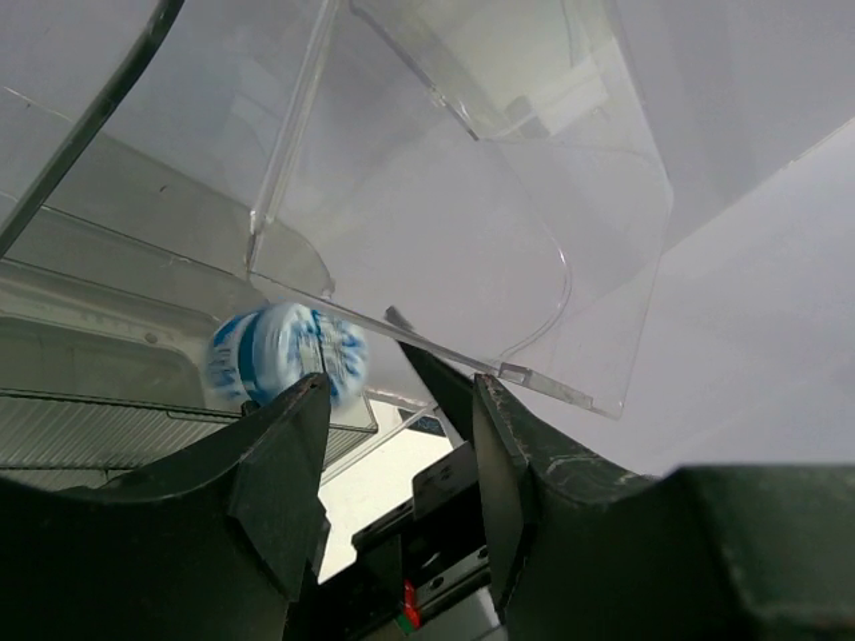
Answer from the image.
Give the horizontal offset in the image from the fingertips to the roll at pixel column 287, row 351. I need it in centimetres. -> 6.9 centimetres left
How far does the arm still need to advance before the fingertips are even with the roll at pixel column 287, row 351 in centimetres? -> roughly 9.4 centimetres
